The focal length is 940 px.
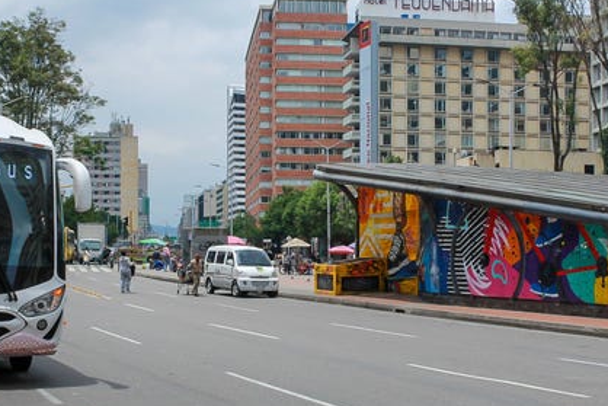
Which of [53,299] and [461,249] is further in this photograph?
[461,249]

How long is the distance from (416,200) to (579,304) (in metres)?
9.55

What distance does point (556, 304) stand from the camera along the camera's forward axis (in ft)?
82.2

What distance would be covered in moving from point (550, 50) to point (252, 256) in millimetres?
16856

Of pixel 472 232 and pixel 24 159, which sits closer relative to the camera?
pixel 24 159

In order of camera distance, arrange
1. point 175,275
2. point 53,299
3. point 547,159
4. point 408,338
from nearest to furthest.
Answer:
point 53,299 < point 408,338 < point 175,275 < point 547,159

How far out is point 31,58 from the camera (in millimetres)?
47846

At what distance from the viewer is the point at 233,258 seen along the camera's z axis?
36.8m

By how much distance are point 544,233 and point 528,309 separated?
2.30 meters

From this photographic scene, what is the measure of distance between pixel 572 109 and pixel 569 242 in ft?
70.9

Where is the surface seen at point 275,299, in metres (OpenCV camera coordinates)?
(-1.07, 3.65, 35.56)

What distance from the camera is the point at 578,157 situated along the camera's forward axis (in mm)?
66731

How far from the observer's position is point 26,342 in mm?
11542

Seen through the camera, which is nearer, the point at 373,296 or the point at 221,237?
the point at 373,296

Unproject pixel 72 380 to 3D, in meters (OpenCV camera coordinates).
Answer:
(-3.03, 2.32, 12.30)

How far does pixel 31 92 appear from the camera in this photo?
158ft

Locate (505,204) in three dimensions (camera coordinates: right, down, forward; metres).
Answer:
(5.37, 0.04, 24.88)

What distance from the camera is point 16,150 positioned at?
11966mm

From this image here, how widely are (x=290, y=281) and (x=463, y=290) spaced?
71.9 ft

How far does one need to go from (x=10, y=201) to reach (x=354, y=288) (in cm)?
2497

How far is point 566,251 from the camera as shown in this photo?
24780 millimetres

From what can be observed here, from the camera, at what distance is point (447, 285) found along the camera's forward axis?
30.9 m

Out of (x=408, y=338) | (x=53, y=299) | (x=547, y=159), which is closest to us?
(x=53, y=299)
